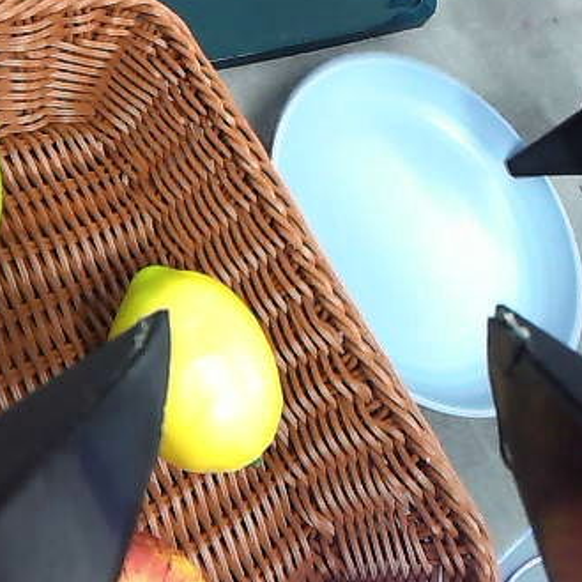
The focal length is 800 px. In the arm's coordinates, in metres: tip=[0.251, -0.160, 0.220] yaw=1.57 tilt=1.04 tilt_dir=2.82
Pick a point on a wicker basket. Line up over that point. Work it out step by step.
Wicker basket: pixel (18, 278)
Going straight down, the gripper lands at: (54, 546)
Offset right in the image ~ -0.034 m
Offset up in the image ~ 0.091 m
Image right, in the arm's axes = (cos(yaw), sin(yaw)) = (cos(1.57), sin(1.57)) = (0.001, 1.000)
Image up, in the arm's axes = (-sin(yaw), cos(yaw)) = (-1.000, 0.001)
Move = offset right * image right + offset up * image up = -0.034 * (0.001, 1.000) + 0.091 * (-1.000, 0.001) = (-0.091, -0.034) m
New position = tip + move = (0.251, -0.160) + (-0.091, -0.034) = (0.160, -0.194) m
Distance to move = sqrt((-0.091)**2 + (-0.034)**2) = 0.097 m
Lined up before moving (within 0.02 m)? 0.097 >= 0.02, so no
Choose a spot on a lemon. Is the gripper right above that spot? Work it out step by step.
Lemon: pixel (204, 367)
Going straight down, the gripper lands at: (54, 546)
Offset right in the image ~ 0.027 m
Offset up in the image ~ 0.048 m
Image right, in the arm's axes = (cos(yaw), sin(yaw)) = (cos(1.57), sin(1.57)) = (0.001, 1.000)
Image up, in the arm's axes = (-sin(yaw), cos(yaw)) = (-1.000, 0.001)
Move = offset right * image right + offset up * image up = 0.027 * (0.001, 1.000) + 0.048 * (-1.000, 0.001) = (-0.048, 0.027) m
New position = tip + move = (0.251, -0.160) + (-0.048, 0.027) = (0.203, -0.133) m
Distance to move = sqrt((-0.048)**2 + 0.027**2) = 0.055 m
Lined up (within 0.02 m)? 0.055 >= 0.02, so no
